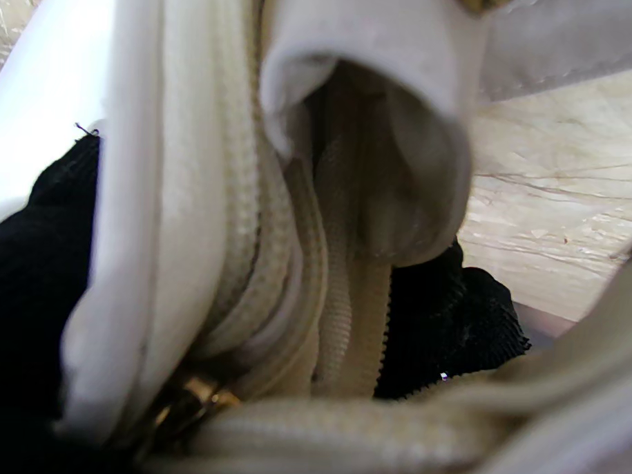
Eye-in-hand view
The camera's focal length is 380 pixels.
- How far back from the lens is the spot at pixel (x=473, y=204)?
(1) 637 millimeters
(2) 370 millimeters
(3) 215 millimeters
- 3
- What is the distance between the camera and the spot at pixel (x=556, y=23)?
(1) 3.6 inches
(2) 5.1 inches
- 1
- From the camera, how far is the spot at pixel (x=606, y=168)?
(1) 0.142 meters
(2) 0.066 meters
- 1
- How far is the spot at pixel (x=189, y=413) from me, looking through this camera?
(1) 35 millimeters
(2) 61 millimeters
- 2
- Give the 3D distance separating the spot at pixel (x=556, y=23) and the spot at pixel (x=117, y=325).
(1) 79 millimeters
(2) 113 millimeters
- 2
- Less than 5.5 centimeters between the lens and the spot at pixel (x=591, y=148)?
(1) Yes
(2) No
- 2
